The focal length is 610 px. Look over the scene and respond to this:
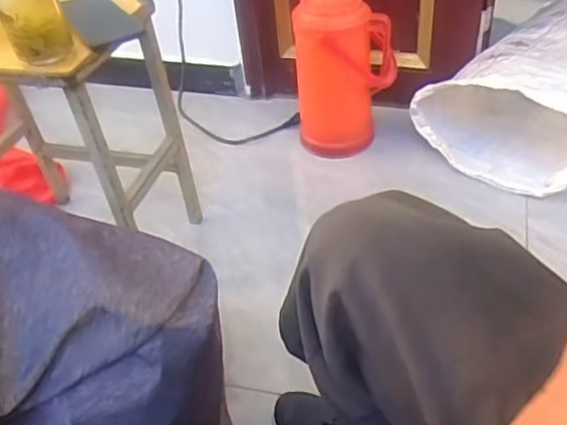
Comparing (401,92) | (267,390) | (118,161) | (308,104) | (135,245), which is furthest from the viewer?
(401,92)

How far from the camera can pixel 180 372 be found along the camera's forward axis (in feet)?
1.86

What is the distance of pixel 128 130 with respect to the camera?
4.841 ft

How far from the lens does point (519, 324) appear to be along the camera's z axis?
1.206 feet

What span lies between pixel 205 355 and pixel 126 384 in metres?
0.10

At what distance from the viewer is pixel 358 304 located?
1.314 ft

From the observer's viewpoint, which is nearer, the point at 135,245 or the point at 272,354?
the point at 135,245

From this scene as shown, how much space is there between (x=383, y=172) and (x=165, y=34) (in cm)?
77.3

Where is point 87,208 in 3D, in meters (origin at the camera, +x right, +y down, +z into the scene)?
(-0.399, -0.006, 1.308)

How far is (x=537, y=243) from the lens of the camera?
110.5 centimetres

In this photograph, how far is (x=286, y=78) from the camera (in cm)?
144.9

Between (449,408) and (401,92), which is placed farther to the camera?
(401,92)

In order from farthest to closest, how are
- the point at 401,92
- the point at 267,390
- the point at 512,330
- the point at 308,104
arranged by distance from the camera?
1. the point at 401,92
2. the point at 308,104
3. the point at 267,390
4. the point at 512,330

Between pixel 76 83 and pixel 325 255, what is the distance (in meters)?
0.48

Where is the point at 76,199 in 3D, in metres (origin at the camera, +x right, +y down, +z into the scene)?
(-0.414, -0.024, 1.287)

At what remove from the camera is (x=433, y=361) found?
378 mm

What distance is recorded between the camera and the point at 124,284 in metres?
0.54

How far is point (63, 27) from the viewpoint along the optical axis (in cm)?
75.4

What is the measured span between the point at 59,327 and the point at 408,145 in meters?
0.93

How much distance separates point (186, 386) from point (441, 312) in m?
0.29

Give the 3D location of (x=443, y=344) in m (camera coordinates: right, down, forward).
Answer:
(0.101, 0.083, 0.376)

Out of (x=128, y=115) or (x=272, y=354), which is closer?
(x=272, y=354)

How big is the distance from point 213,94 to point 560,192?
82.9 centimetres
